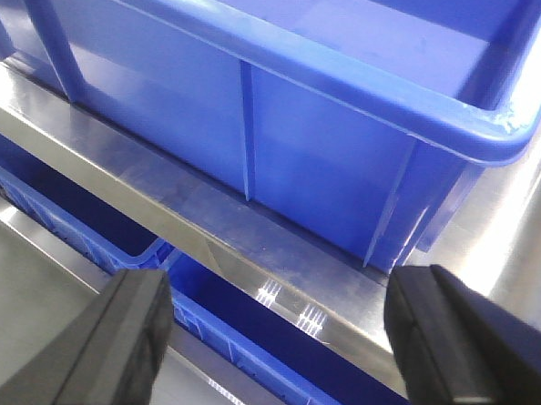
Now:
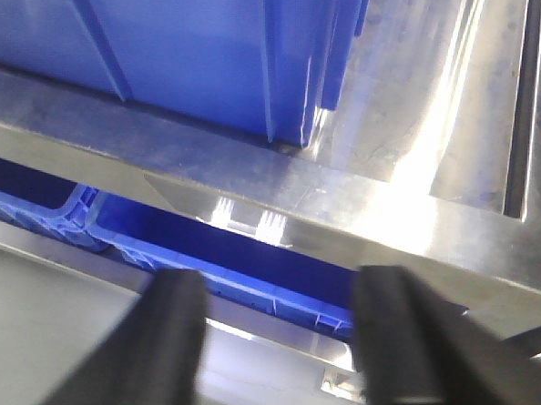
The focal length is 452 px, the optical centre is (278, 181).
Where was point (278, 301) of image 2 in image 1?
[311, 402]
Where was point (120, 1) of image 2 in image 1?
[280, 135]
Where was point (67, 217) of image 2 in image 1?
[140, 266]
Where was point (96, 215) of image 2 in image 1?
[166, 270]
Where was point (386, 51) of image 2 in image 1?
[479, 204]
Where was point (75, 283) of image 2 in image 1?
hidden
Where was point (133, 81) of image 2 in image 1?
[261, 187]
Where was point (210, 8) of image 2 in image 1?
[352, 160]
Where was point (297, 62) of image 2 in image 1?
[411, 213]
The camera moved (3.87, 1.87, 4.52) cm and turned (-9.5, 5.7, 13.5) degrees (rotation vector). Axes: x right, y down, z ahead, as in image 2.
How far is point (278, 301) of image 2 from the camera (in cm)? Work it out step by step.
In image 1: (311, 402)
Lens distortion: small
With the camera's turn undone = (311, 402) rotated by (9.5, -5.7, -13.5) degrees = (304, 307)
Parallax in x = 304 − 278 = 26 px
Pixels from centre = 304 − 278 = 26 px
Depth = (focal length × move right − pixels from centre × move ahead) ÷ parallax = (452 × 3.87 − 26 × 4.52) ÷ 26 = (1749.24 − 117.52) ÷ 26 = 1631.72 ÷ 26 = 62.8 cm
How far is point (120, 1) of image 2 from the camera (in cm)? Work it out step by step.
In image 1: (280, 135)
Lens distortion: small
With the camera's turn undone = (280, 135) rotated by (9.5, -5.7, -13.5) degrees = (214, 64)
Parallax in x = 214 − 120 = 94 px
Pixels from centre = 214 − 278 = -64 px
Depth = (focal length × move right − pixels from centre × move ahead) ÷ parallax = (452 × 3.87 − (-64) × 4.52) ÷ 94 = (1749.24 − (-289.28)) ÷ 94 = 2038.52 ÷ 94 = 21.7 cm
